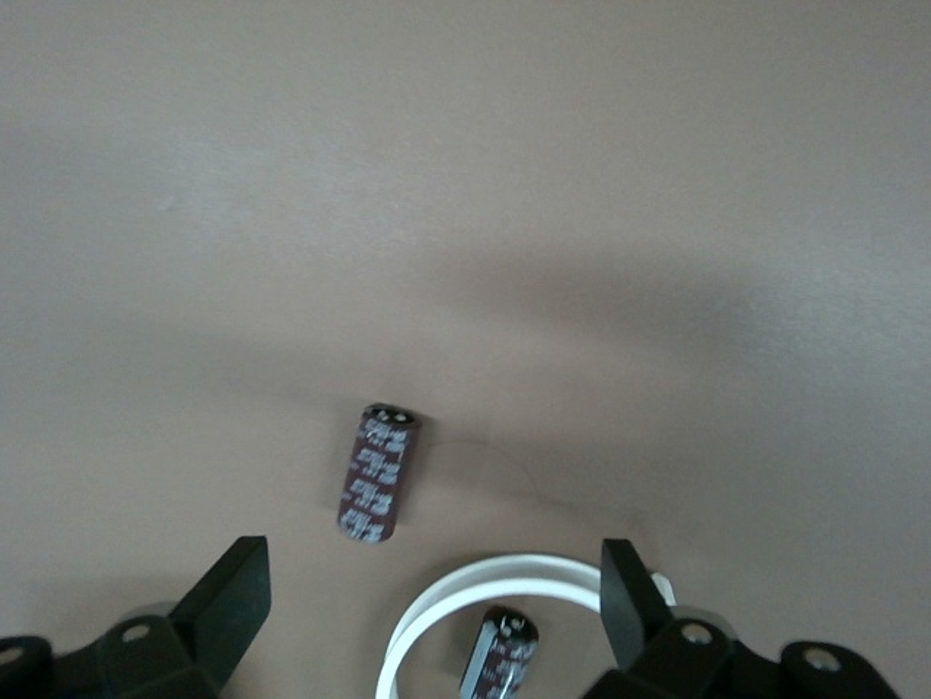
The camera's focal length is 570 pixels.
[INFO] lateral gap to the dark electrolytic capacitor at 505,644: Right: 1.1 inches.
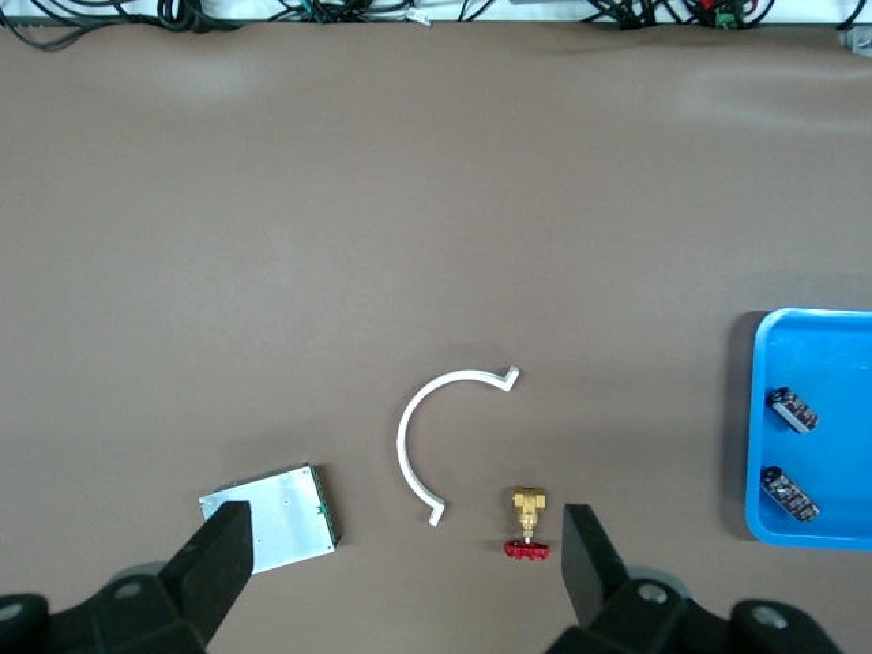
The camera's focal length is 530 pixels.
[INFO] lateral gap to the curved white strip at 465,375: Right: 1.5 inches.
